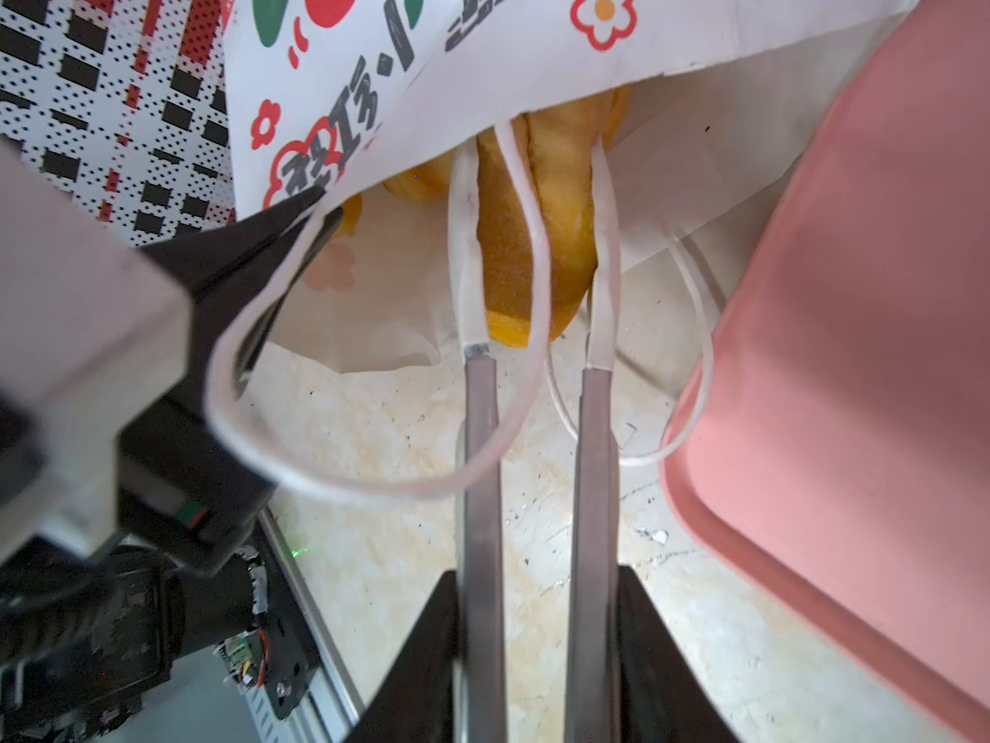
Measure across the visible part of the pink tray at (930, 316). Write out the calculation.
True span ≈ 21.7 cm
Edges: (891, 36), (891, 685)
Span in pixels = 685 − 36 = 649 px
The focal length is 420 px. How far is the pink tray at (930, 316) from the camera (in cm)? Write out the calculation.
Depth = focal length × true span ÷ span in pixels = 420 × 21.7 ÷ 649 = 14.0 cm
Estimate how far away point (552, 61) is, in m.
0.11
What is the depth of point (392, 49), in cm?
14.8
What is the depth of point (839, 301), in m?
0.16
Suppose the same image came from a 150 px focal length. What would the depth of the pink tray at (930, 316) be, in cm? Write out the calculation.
Depth = focal length × true span ÷ span in pixels = 150 × 21.7 ÷ 649 = 5.0 cm
